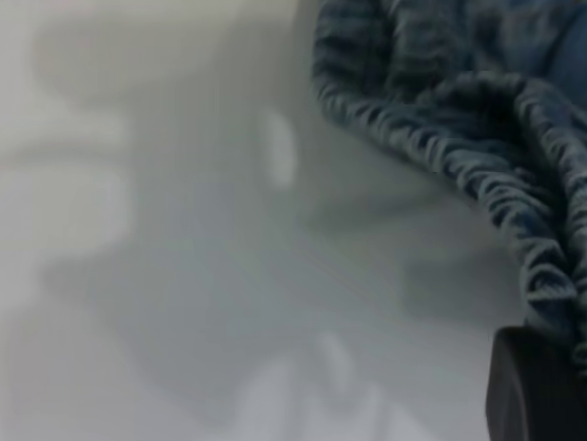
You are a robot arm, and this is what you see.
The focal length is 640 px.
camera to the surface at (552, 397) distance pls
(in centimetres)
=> 9.9 centimetres
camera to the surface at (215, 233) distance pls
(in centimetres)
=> 22.5 centimetres
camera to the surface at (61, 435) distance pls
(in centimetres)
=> 21.4 centimetres
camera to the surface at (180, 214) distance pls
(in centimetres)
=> 21.9 centimetres
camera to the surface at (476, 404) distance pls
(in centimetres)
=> 24.0 centimetres
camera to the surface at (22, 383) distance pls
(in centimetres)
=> 21.1 centimetres
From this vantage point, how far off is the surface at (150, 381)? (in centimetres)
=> 21.9 centimetres
